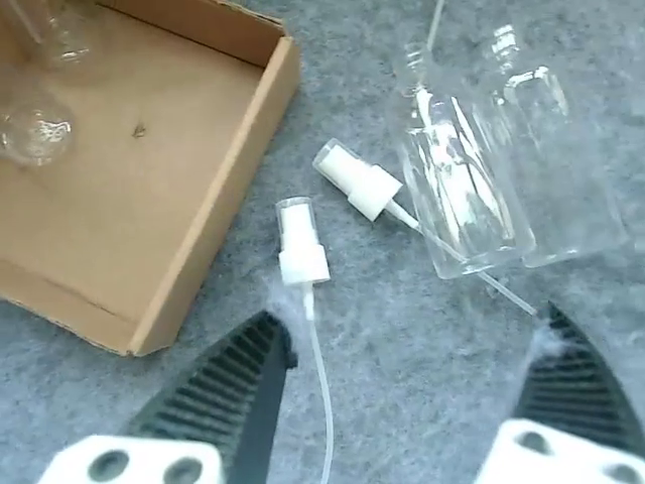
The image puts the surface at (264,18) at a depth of 0.20m.
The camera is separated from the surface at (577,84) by 0.23m.
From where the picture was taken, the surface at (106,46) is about 0.25m away.
